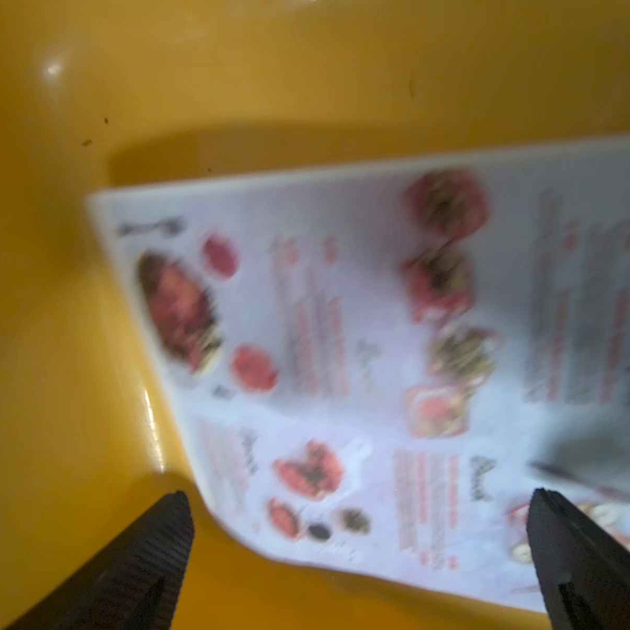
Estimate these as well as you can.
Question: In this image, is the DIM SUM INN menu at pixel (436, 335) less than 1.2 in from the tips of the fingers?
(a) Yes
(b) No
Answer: (b)

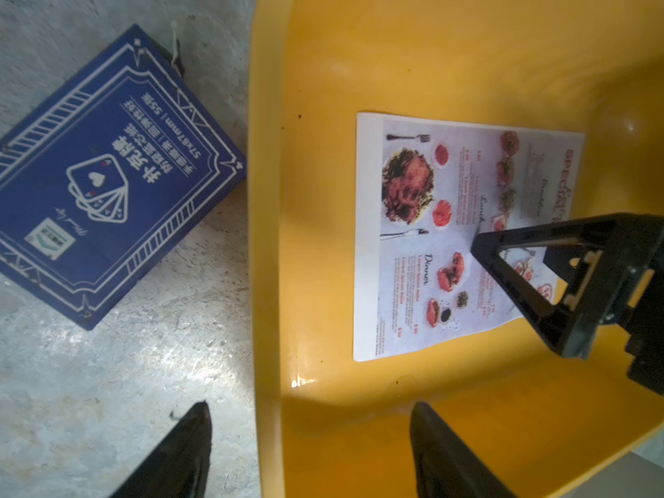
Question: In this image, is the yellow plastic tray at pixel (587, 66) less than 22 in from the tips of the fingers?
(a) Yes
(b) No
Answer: (a)

